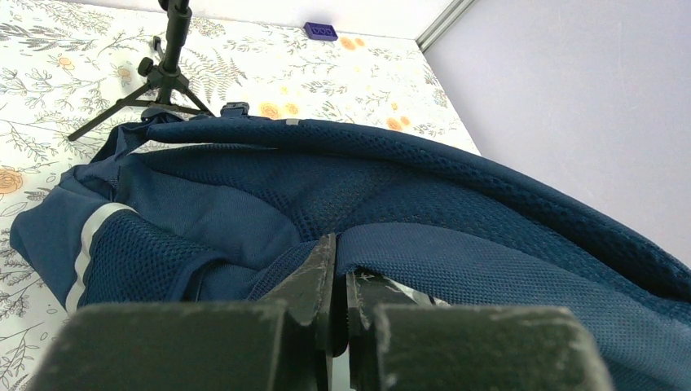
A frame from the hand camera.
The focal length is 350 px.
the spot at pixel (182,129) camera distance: 8 inches
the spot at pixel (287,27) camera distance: 25 inches
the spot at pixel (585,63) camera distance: 27 inches
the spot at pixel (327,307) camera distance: 3 inches
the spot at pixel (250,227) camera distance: 8 inches
